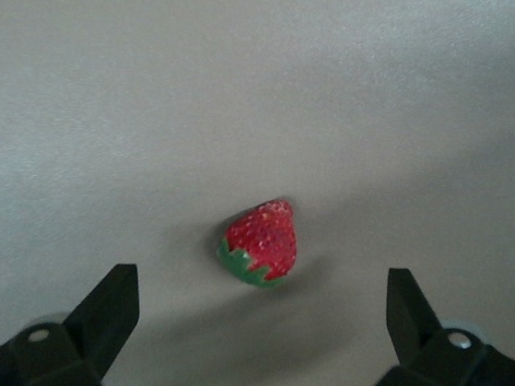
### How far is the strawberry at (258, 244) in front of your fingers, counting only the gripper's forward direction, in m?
0.007m

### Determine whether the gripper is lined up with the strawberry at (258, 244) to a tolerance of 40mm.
Yes

